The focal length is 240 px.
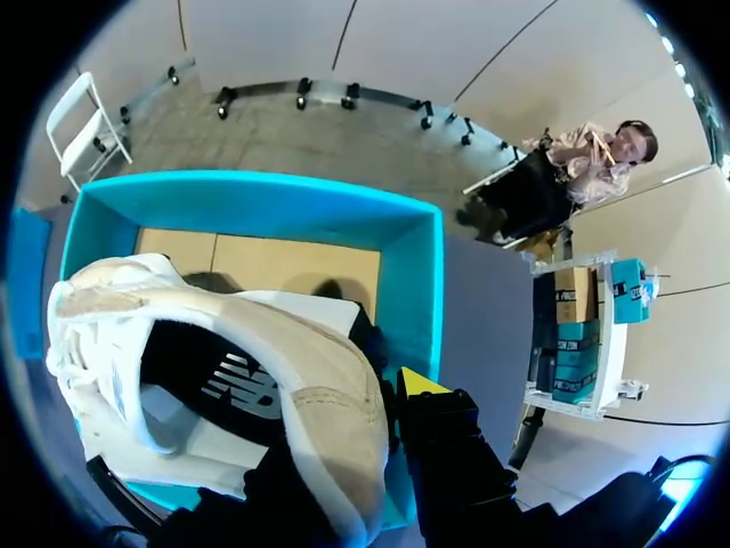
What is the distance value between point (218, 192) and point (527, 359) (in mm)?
529

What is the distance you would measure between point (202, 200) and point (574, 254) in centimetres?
239.4

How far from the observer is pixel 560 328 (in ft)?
3.29

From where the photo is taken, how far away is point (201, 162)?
0.91 meters

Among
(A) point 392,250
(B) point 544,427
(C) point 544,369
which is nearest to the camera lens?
(A) point 392,250

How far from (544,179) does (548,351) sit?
914mm

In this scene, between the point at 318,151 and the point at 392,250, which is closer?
the point at 392,250

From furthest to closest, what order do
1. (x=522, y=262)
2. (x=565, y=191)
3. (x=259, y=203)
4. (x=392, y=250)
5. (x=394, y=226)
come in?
(x=565, y=191) → (x=522, y=262) → (x=392, y=250) → (x=394, y=226) → (x=259, y=203)

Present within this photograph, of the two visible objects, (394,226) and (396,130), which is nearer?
(394,226)

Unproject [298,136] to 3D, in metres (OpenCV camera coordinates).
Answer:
(-0.459, -0.797, 1.097)

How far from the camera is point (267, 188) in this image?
15.2cm

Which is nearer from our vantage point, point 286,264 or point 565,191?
point 286,264

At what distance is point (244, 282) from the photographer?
0.820ft

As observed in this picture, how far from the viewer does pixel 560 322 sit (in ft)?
3.29

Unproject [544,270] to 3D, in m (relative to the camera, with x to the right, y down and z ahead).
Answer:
(0.954, -0.064, 1.171)

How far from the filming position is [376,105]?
1.28m

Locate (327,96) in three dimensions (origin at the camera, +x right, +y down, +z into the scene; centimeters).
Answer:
(-34.3, -118.3, 118.1)

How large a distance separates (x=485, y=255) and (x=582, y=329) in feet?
3.32

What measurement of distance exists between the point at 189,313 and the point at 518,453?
215.1 cm

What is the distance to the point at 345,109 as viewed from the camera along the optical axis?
1207mm

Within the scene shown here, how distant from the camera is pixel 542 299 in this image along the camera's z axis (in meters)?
1.14

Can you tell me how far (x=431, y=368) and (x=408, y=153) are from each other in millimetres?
1414

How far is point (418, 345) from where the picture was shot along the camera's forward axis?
0.19 metres
